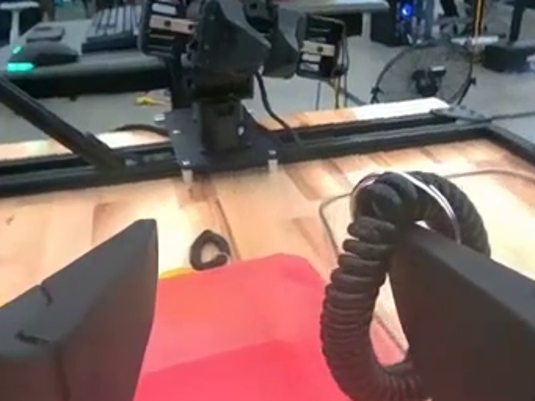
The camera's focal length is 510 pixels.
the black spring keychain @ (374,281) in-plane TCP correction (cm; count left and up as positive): (-2, -1)
